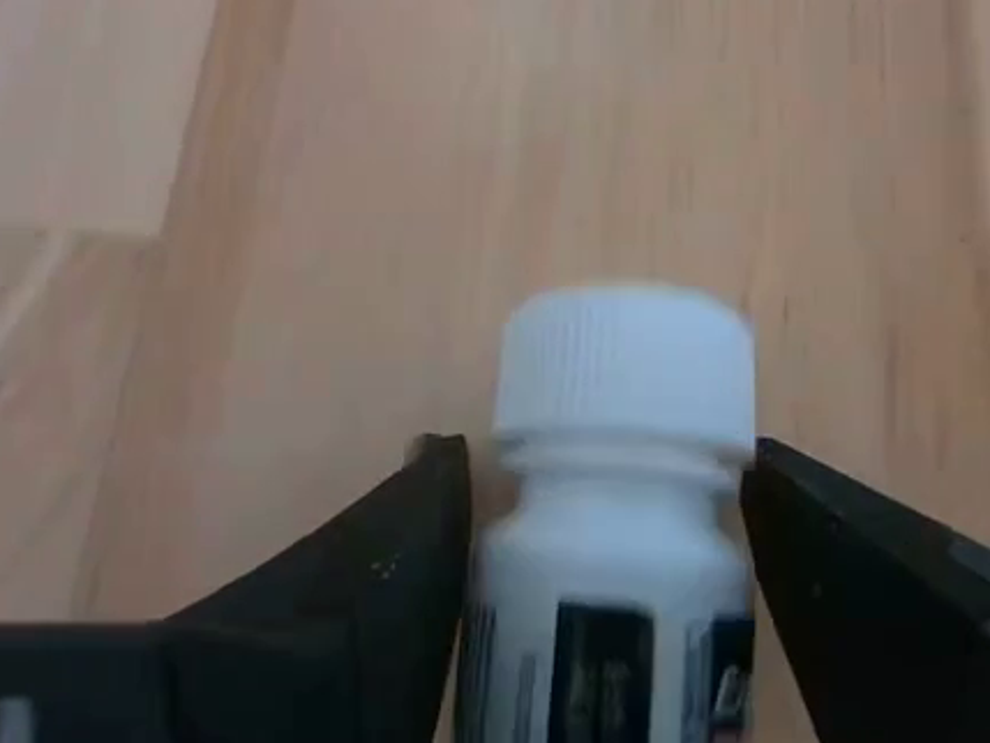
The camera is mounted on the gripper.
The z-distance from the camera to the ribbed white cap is 8.4cm.
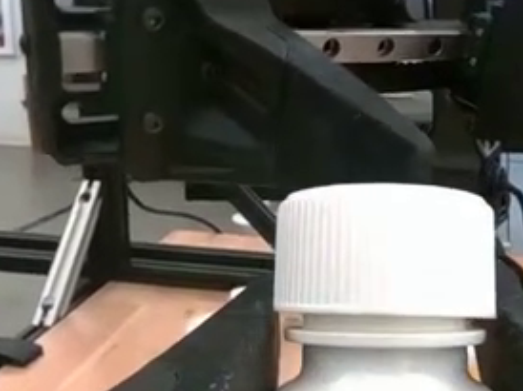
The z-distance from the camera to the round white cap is 8.4cm.
